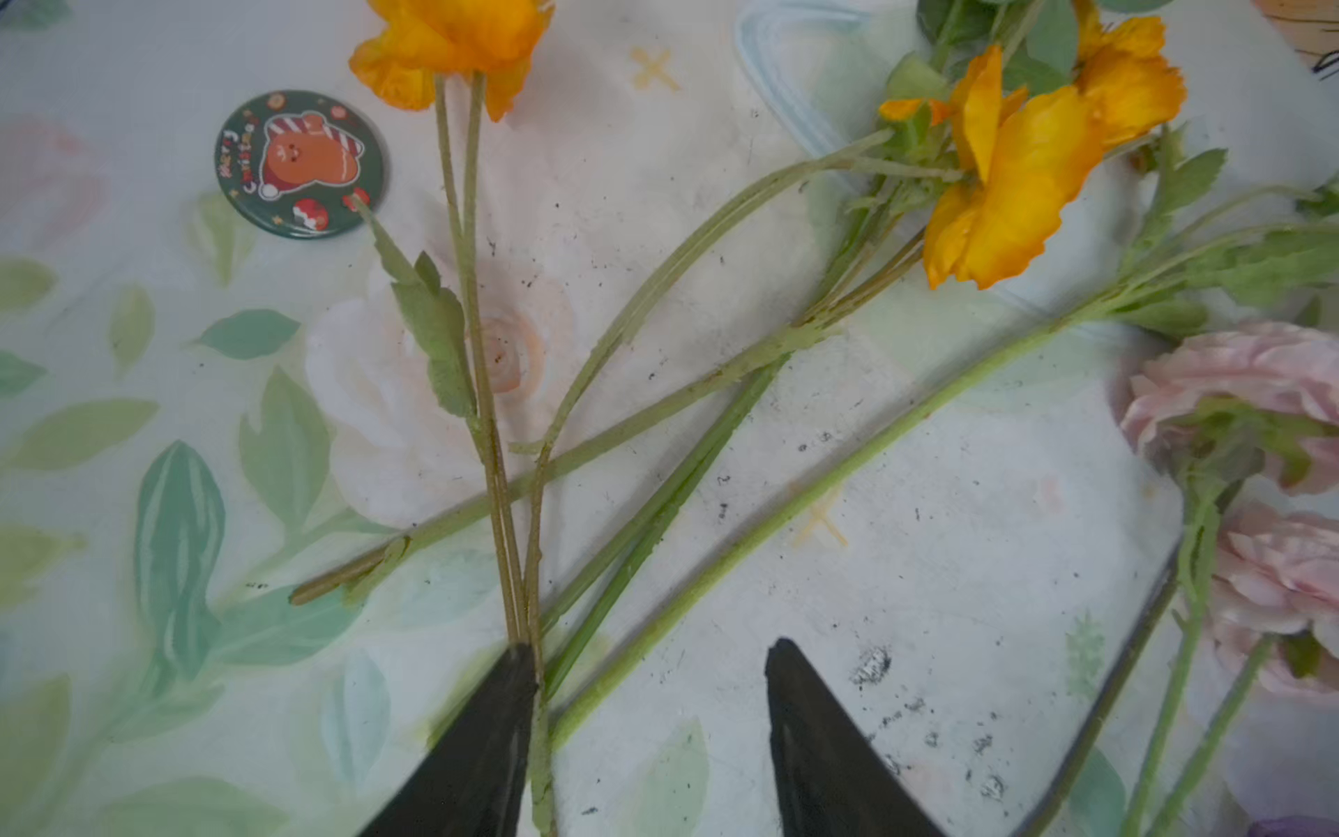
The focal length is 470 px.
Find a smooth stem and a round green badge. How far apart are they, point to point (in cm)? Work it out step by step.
Smooth stem: at (662, 623), depth ≈ 16.8 cm
Round green badge: at (300, 158), depth ≈ 16.2 cm
Offset in the image plane ≈ 19.7 cm
Depth offset = 16.8 − 16.2 = 0.6 cm
Straight-line distance = √(offset in the image plane² + depth offset²) = √(19.7² + 0.6²) = 19.7 cm
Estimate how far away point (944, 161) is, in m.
0.171
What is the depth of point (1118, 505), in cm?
22.2
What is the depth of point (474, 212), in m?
0.175
